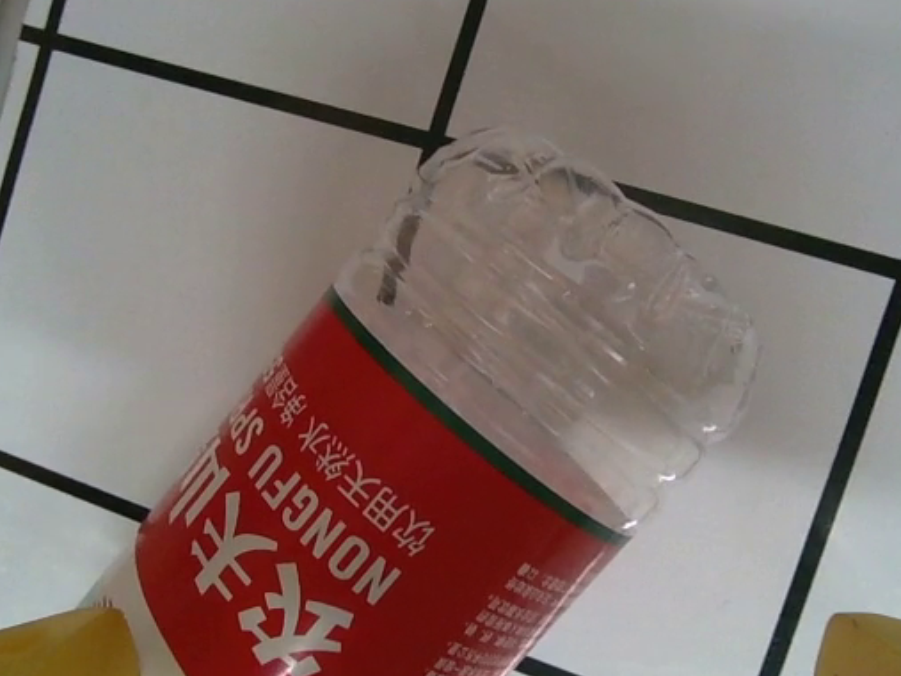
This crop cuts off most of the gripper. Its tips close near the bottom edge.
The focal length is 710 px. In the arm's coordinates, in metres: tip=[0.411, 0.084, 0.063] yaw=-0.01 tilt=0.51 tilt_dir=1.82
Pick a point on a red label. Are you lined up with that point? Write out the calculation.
Red label: pixel (352, 564)
Going straight down, the gripper lands at: (476, 646)
Error right in the picture ≈ -0.014 m
Error up in the picture ≈ 0.012 m
Picture right, in the arm's axes = (cos(yaw), sin(yaw)) = (cos(-0.01), sin(-0.01)) = (1.000, -0.010)
Picture up, in the arm's axes = (-sin(yaw), cos(yaw)) = (0.010, 1.000)
Move = error right × picture right + error up × picture up = -0.014 × (1.000, -0.010) + 0.012 × (0.010, 1.000) = (-0.014, 0.012) m
Goal = tip + move = (0.411, 0.084) + (-0.014, 0.012) = (0.397, 0.096) m
Distance to move = √((-0.014)² + 0.012²) = 0.018 m
Lined up (within 0.02 m)? 0.018 < 0.02, so yes
